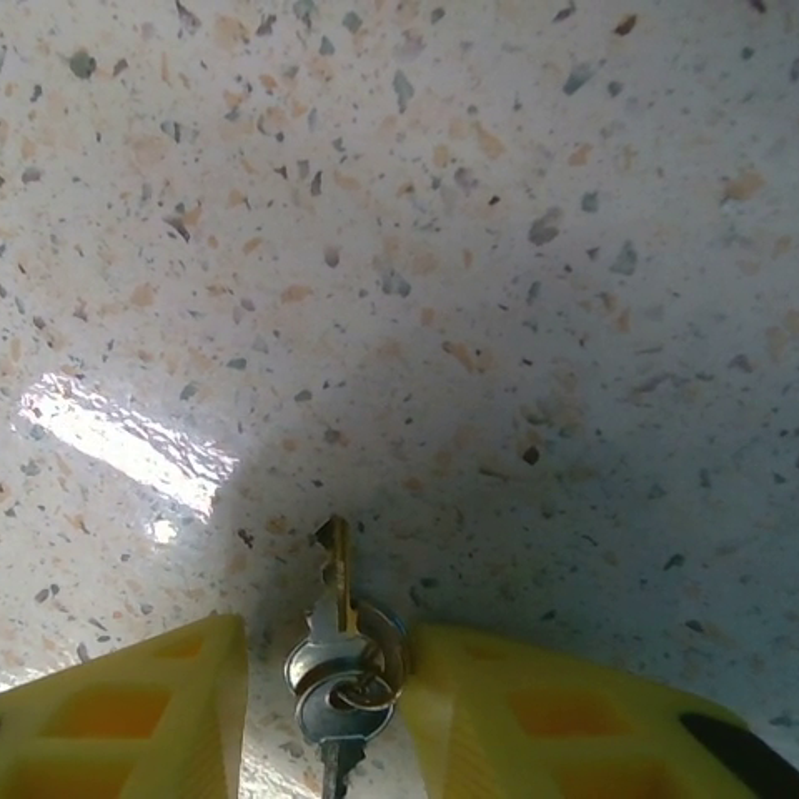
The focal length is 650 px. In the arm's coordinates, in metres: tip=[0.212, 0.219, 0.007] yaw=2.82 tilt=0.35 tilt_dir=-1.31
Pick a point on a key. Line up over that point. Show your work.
Key: at (335, 583)
Going straight down, the gripper lands at: (333, 648)
Gap right in the image ~ 0.001 m
Gap up in the image ~ 0.011 m
Image right, in the arm's axes = (cos(yaw), sin(yaw)) = (cos(2.82), sin(2.82)) = (-0.949, 0.316)
Image up, in the arm's axes = (-sin(yaw), cos(yaw)) = (-0.316, -0.949)
Move = gap right * image right + gap up * image up = 0.001 * (-0.949, 0.316) + 0.011 * (-0.316, -0.949) = (-0.004, -0.010) m
New position = tip + move = (0.212, 0.219) + (-0.004, -0.010) = (0.208, 0.209) m
Length of the move = sqrt((-0.004)**2 + (-0.010)**2) = 0.011 m
Already lined up (within 0.02 m)? 0.011 < 0.02, so yes
